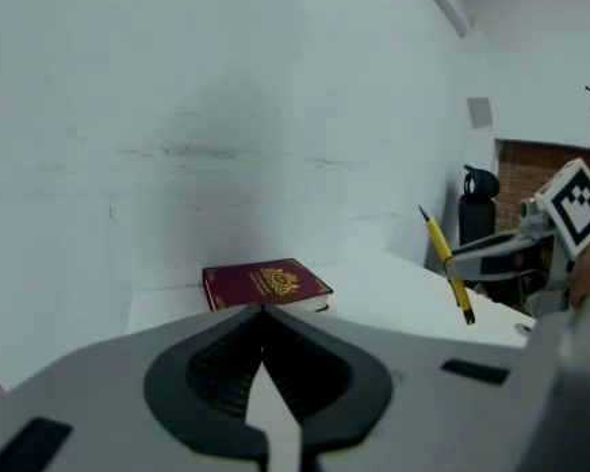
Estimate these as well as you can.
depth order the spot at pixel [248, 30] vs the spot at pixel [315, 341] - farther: the spot at pixel [248, 30]
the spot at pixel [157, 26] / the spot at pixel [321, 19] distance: 0.403 meters
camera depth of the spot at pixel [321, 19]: 0.356 meters
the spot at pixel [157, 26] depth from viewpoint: 0.199 meters
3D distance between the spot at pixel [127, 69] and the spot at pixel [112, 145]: 0.142 meters
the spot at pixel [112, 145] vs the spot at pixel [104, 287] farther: the spot at pixel [104, 287]
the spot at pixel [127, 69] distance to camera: 0.208 meters
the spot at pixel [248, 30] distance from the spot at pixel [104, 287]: 0.617 meters
